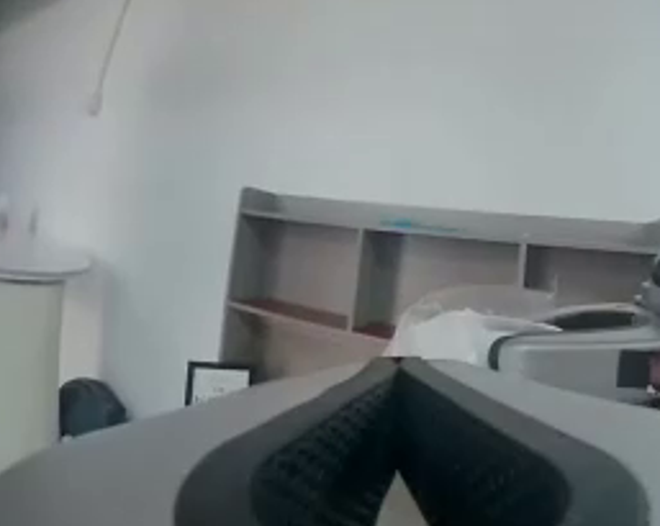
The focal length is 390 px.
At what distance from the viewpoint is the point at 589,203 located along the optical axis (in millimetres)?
694

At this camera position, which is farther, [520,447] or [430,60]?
[430,60]

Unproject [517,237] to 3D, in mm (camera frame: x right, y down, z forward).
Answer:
(390, -41, 757)

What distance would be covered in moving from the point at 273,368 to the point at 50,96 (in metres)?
1.74

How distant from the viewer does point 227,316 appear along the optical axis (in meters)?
0.93

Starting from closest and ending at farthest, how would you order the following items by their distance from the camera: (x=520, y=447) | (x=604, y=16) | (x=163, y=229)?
1. (x=520, y=447)
2. (x=604, y=16)
3. (x=163, y=229)

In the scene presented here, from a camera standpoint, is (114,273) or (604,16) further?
(114,273)

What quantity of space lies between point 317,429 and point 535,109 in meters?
0.86

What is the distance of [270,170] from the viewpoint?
3.416 ft

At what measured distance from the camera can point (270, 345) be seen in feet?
3.38

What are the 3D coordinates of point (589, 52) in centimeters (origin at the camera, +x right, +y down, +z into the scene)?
(57.7, -44.8, 65.4)

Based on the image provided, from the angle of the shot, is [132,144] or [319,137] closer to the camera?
[319,137]

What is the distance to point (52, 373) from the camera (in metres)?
1.23

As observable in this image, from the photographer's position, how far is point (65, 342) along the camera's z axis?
1.52 m

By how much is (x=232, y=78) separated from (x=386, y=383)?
1210mm

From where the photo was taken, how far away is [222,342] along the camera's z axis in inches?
36.68

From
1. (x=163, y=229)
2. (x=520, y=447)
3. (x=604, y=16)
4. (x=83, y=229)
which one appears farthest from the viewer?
(x=83, y=229)

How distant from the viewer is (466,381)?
94 mm

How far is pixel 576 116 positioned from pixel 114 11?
1904 millimetres

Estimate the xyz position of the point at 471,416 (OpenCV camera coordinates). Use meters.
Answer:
(0.028, 0.033, 0.077)

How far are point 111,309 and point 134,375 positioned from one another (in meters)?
0.25

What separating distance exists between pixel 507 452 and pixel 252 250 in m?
0.93

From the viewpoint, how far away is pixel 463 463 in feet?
0.26
